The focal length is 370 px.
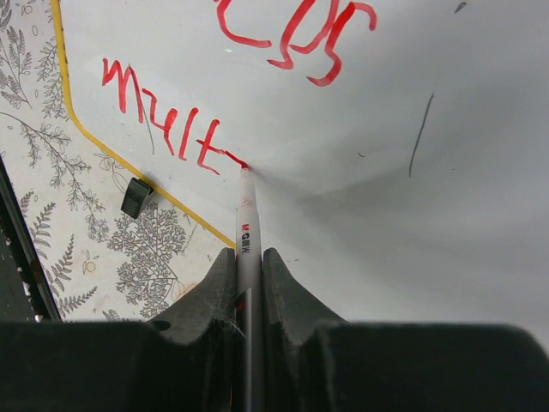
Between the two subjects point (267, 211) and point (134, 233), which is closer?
point (267, 211)

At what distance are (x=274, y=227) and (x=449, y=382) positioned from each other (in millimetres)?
178

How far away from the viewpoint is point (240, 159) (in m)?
0.188

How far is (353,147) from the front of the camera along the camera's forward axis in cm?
15.5

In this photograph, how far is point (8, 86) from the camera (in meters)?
0.272

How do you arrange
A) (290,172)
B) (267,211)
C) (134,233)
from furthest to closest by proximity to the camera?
(134,233) → (267,211) → (290,172)

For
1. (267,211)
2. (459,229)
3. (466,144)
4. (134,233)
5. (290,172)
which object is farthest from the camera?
(134,233)

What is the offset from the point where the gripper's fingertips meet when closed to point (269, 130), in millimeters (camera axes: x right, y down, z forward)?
(8, -54, 20)

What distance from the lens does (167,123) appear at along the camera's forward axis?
0.200m

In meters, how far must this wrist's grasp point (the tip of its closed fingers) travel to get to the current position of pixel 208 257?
0.127

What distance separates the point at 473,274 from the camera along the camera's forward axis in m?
0.164

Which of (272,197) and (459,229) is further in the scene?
(272,197)

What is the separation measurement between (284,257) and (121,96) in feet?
0.435

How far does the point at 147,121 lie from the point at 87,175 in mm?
96

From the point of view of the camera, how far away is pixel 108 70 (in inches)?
7.77

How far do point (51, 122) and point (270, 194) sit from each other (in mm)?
194

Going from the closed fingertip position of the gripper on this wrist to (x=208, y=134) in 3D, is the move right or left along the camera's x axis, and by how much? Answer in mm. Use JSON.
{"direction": "left", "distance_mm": 24}

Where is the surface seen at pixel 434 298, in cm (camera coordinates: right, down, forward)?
(7.7, 4.5, 18.3)

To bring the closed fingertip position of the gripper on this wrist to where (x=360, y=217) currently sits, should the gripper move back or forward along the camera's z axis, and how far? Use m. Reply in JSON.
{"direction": "forward", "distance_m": 0.027}

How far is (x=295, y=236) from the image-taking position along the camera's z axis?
205mm

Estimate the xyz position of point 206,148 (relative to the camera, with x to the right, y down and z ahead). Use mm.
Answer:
(-37, -31, 196)

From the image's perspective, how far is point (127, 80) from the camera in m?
0.196

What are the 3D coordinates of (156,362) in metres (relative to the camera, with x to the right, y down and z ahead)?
(-0.010, 0.013, 0.030)

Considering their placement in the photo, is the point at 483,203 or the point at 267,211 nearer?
the point at 483,203

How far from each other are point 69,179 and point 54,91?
6.9 centimetres

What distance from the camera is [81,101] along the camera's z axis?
0.750 ft
